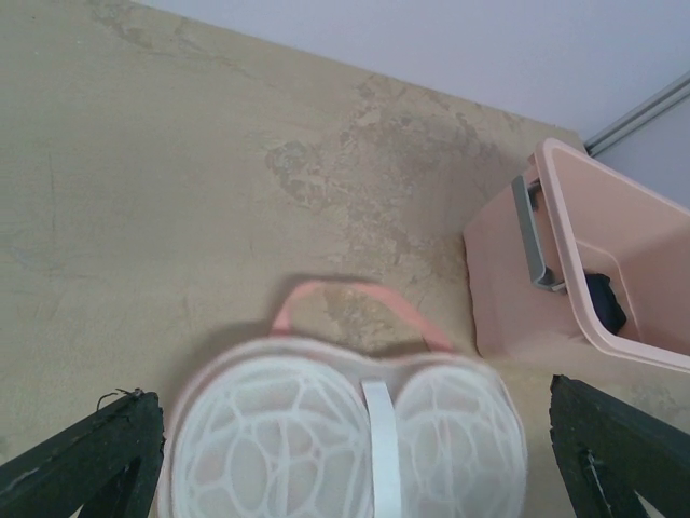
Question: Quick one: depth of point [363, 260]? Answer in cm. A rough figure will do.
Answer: 42 cm.

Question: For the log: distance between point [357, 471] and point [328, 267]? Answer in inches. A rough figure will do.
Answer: 7 in.

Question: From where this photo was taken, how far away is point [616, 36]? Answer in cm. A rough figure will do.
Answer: 60 cm.

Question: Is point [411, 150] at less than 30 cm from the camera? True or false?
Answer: False.

